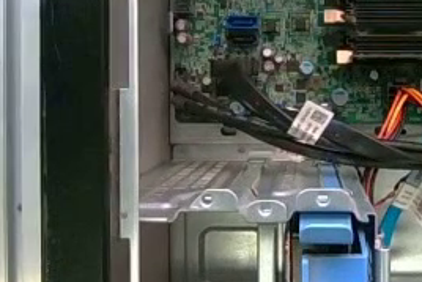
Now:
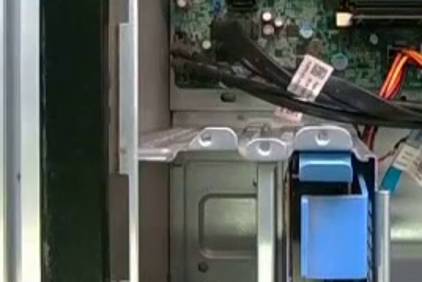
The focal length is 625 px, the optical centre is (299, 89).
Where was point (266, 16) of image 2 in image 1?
[267, 52]
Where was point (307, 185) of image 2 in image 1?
[308, 246]
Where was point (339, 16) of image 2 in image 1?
[339, 53]
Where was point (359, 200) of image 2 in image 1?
[360, 260]
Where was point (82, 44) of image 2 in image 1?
[83, 111]
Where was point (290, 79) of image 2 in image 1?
[290, 123]
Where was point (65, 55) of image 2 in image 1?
[65, 122]
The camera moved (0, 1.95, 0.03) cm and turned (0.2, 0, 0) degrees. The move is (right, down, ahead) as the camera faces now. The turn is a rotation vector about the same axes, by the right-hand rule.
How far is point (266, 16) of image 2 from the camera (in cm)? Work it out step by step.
In image 1: (267, 52)
Lens distortion: small
Corrected for the turn = (267, 52) rotated by (-0.2, 0, 0) degrees = (267, 54)
Disparity in y = 54 - 16 = 38 px
Pixels from centre = 54 - 89 = -35 px
Depth = (focal length * move down - pixels from centre * move ahead) / disparity = (625 * 1.95 - (-35) * 0.03) / 38 = (1218.75 - (-1.05)) / 38 = 1219.8 / 38 = 32.1 cm
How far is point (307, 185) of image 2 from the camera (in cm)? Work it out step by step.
In image 1: (308, 246)
Lens distortion: small
Corrected for the turn = (308, 246) rotated by (-0.2, 0, 0) degrees = (308, 248)
Disparity in y = 248 - 185 = 63 px
Pixels from centre = 248 - 89 = 159 px
Depth = (focal length * move down - pixels from centre * move ahead) / disparity = (625 * 1.95 - 159 * 0.03) / 63 = (1218.75 - 4.77) / 63 = 1213.98 / 63 = 19.3 cm
